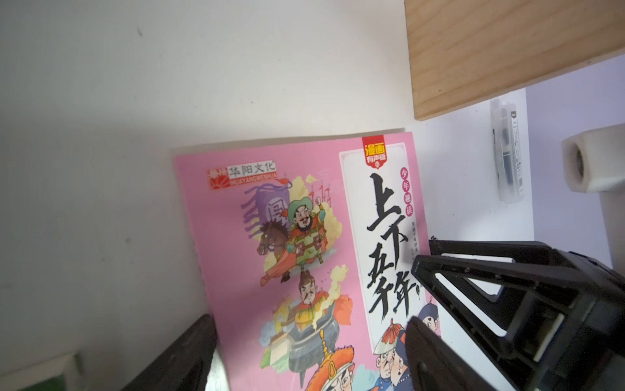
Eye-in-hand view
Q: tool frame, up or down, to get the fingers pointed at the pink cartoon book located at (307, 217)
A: Up.
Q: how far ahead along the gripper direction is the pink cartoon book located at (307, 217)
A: 4.2 cm.
